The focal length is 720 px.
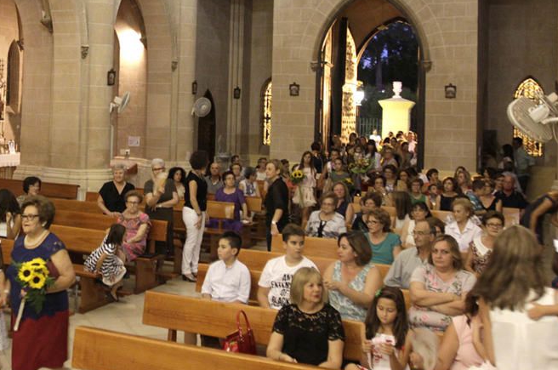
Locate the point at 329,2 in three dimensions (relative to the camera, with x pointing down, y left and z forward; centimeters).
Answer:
(-457, -126, 1804)

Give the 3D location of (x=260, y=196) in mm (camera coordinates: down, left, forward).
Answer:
(205, 346, 13560)

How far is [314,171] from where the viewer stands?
14.2 metres

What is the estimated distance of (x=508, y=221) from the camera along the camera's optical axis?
9.57 meters

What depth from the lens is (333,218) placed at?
863 cm

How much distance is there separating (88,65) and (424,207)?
9119mm

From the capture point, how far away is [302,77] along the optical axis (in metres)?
18.4

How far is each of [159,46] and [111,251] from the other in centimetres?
1051

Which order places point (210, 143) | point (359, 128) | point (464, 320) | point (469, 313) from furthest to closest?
point (359, 128) → point (210, 143) → point (464, 320) → point (469, 313)

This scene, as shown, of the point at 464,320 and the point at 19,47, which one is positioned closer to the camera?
the point at 464,320

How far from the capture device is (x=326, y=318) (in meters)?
4.80

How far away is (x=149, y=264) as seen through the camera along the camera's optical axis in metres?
9.33

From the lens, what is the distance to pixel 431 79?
57.1 ft

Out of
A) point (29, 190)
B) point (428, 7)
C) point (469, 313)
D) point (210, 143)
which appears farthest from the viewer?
point (210, 143)

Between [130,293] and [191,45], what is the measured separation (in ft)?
33.3

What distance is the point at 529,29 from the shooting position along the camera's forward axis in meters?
19.1

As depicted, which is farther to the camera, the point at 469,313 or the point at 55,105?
the point at 55,105

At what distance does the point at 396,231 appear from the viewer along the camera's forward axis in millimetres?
8249

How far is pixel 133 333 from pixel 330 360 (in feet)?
11.4

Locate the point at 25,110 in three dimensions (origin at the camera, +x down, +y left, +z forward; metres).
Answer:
(-1.60, 5.44, 15.14)

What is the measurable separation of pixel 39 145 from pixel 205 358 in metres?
11.8

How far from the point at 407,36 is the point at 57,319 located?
1443 inches

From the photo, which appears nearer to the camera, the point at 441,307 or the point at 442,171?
the point at 441,307
